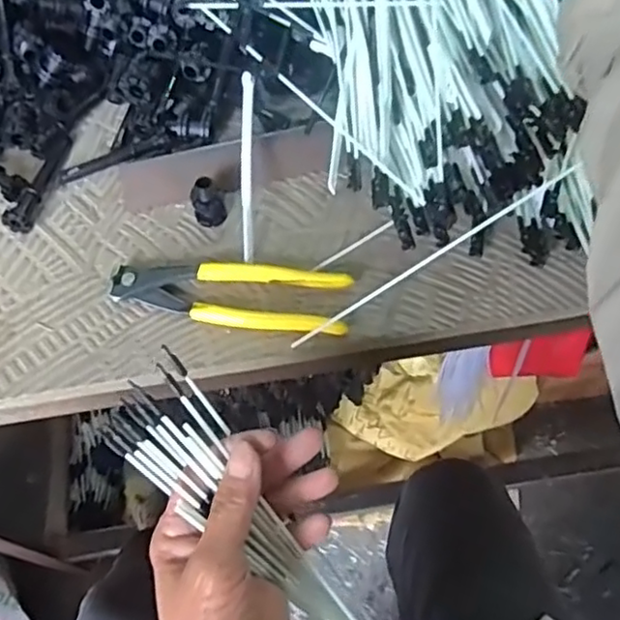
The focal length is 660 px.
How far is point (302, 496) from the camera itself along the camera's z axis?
331mm

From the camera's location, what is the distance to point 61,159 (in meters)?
0.528

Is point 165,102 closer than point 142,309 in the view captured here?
No

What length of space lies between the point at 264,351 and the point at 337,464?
2.292 ft

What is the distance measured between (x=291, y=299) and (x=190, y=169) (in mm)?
137

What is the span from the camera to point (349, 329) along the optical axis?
0.439 meters

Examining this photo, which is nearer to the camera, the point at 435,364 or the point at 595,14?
the point at 595,14

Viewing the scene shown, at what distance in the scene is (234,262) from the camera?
464 mm

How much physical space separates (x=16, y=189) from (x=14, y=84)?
9.6cm

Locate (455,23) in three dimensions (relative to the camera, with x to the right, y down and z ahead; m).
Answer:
(0.098, -0.193, 0.443)

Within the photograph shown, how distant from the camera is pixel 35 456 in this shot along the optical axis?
1.222m

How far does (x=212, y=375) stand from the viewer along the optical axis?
1.444 ft

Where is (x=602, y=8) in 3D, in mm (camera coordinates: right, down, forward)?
(118, -122, 265)

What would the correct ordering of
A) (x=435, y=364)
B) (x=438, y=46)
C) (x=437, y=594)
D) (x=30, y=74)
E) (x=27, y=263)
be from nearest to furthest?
(x=438, y=46), (x=27, y=263), (x=30, y=74), (x=437, y=594), (x=435, y=364)

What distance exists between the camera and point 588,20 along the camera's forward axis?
0.272 m

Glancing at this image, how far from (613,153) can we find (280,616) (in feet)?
0.837

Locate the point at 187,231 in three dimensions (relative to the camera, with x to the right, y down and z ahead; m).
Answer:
(-0.091, -0.058, 0.489)

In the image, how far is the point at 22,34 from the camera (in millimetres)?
531

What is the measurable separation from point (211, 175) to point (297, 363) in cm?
16.5

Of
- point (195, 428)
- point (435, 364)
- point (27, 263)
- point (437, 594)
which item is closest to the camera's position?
point (195, 428)

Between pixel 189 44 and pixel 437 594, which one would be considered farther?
pixel 437 594

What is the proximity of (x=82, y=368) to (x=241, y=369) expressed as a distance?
0.350 ft

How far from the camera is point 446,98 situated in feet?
1.402
